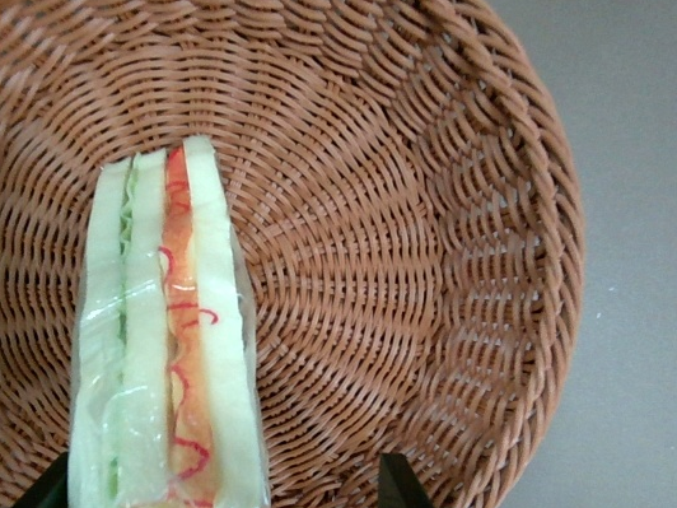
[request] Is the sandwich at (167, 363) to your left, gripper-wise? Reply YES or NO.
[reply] YES
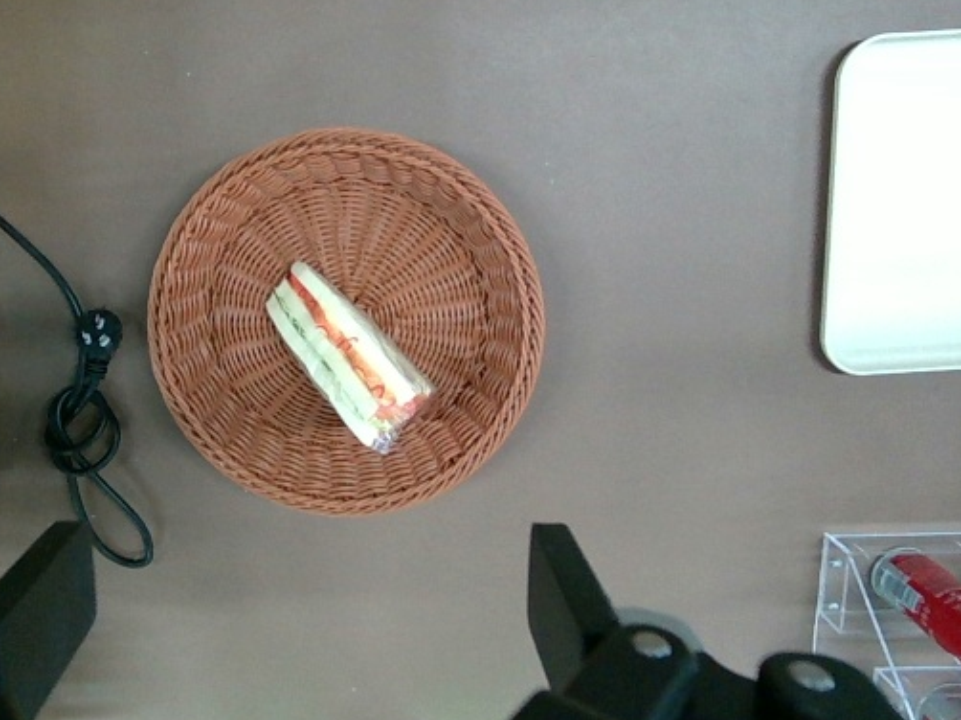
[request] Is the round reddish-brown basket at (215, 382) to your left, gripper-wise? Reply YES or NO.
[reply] YES
